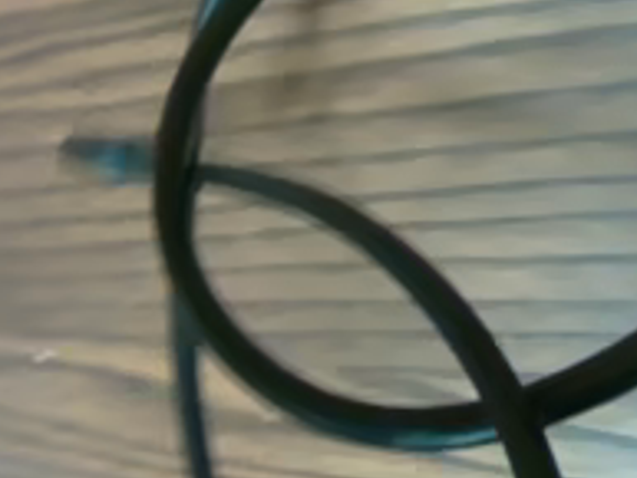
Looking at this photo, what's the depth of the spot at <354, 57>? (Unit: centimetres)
Estimated at 19.4 centimetres.

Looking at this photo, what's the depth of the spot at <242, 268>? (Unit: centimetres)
Estimated at 21.9 centimetres.

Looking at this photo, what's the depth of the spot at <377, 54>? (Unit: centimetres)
Estimated at 19.2 centimetres.

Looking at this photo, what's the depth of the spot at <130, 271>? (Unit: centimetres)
Estimated at 23.3 centimetres.

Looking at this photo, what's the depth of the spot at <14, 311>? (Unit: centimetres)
Estimated at 25.1 centimetres.

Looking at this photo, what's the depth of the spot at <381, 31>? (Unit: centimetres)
Estimated at 19.0 centimetres.

